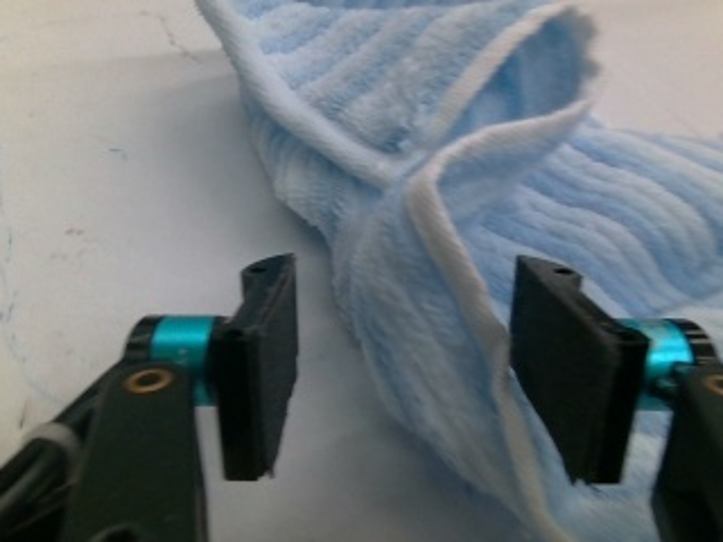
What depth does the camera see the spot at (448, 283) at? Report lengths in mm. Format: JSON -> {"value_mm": 99}
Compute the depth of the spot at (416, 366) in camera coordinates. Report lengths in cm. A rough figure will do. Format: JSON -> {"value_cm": 10}
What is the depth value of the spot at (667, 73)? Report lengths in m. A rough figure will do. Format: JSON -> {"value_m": 0.27}
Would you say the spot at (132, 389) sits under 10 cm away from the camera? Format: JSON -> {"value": true}
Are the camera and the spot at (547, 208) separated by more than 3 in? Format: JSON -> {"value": true}
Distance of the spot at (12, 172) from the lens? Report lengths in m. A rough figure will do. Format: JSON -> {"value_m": 0.15}
